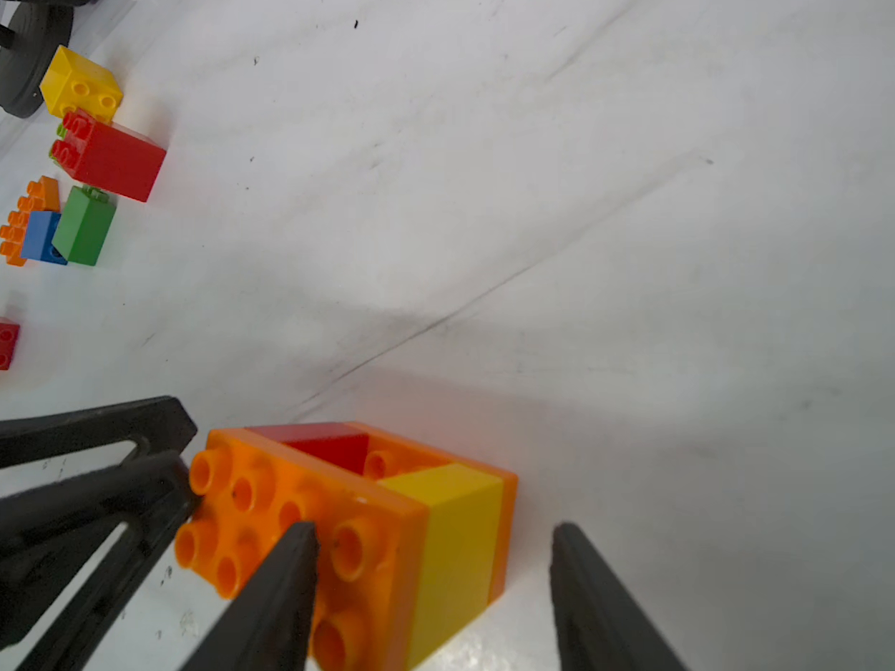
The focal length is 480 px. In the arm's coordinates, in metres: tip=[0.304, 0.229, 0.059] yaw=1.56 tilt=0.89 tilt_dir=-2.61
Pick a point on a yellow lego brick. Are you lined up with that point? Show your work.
Yellow lego brick: pixel (458, 493)
Where the gripper would land, going straight down: (434, 560)
Offset right in the picture ≈ 0.000 m
Offset up in the picture ≈ 0.010 m
Picture right, in the arm's axes = (cos(yaw), sin(yaw)) = (cos(1.56), sin(1.56)) = (0.011, 1.000)
Picture up, in the arm's axes = (-sin(yaw), cos(yaw)) = (-1.000, 0.011)
Move = offset right × picture right + offset up × picture up = 0.000 × (0.011, 1.000) + 0.010 × (-1.000, 0.011) = (-0.010, 0.000) m
New position = tip + move = (0.304, 0.229) + (-0.010, 0.000) = (0.294, 0.229) m
Distance to move = √((-0.010)² + 0.000²) = 0.010 m
Lined up (within 0.02 m)? 0.010 < 0.02, so yes
